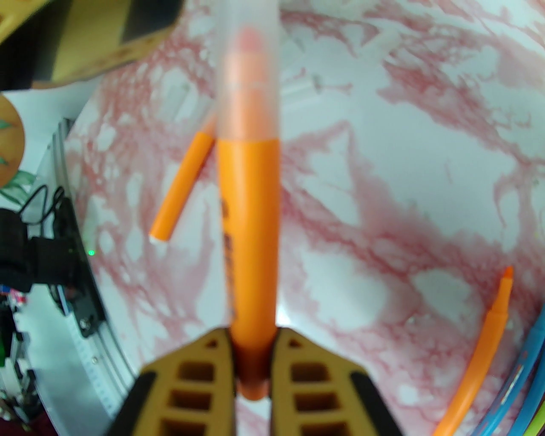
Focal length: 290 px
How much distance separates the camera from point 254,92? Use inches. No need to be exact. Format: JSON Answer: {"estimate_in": 2}
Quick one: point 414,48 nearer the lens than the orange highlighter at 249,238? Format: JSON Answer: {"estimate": false}
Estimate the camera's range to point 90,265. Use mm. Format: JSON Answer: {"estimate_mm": 291}
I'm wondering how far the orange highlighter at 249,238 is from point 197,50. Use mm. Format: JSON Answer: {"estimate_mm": 264}
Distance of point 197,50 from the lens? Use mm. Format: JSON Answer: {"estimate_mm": 259}
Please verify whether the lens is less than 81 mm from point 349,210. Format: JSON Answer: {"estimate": false}
